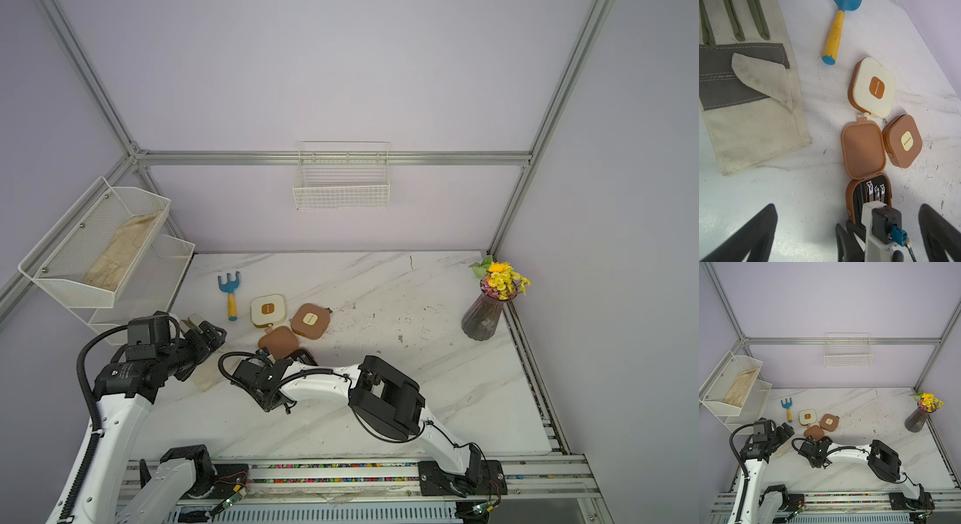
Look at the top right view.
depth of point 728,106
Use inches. 8.8 inches
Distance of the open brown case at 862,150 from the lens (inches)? 12.4 inches
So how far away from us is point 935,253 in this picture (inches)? 2.9 inches
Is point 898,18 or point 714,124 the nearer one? Point 714,124
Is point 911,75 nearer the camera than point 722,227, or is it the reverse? Point 722,227
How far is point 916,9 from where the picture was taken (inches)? 15.6 inches
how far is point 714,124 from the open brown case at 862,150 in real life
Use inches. 9.7 inches
